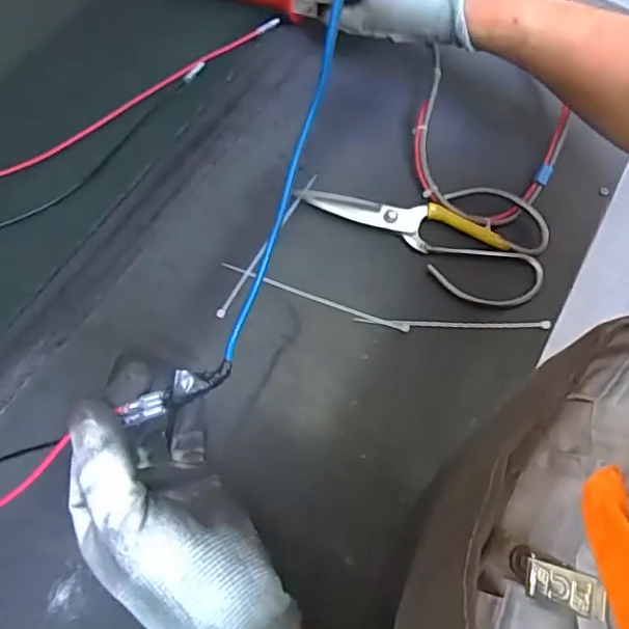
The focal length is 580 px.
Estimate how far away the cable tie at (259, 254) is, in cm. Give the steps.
Edges: (313, 174), (216, 316)
Physical size across the view ≈ 13.3 cm
Size in pixels = √((313 - 216)² + (316 - 174)²) = 172 px
Depth = focal length · physical size / size in pixels = 580 · 13.3 / 172 = 44.8 cm
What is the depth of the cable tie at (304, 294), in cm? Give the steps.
Edges: (226, 268), (409, 330)
Physical size across the view ≈ 14.6 cm
Size in pixels = √((409 - 226)² + (330 - 268)²) = 193 px
Depth = focal length · physical size / size in pixels = 580 · 14.6 / 193 = 43.9 cm
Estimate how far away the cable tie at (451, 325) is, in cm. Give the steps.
Edges: (358, 322), (550, 327)
Physical size across the view ≈ 14.4 cm
Size in pixels = √((550 - 358)² + (327 - 322)²) = 192 px
Depth = focal length · physical size / size in pixels = 580 · 14.4 / 192 = 43.5 cm
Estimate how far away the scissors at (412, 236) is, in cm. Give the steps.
Edges: (316, 190), (508, 308)
Physical size across the view ≈ 18.1 cm
Size in pixels = √((508 - 316)² + (308 - 190)²) = 225 px
Depth = focal length · physical size / size in pixels = 580 · 18.1 / 225 = 46.7 cm
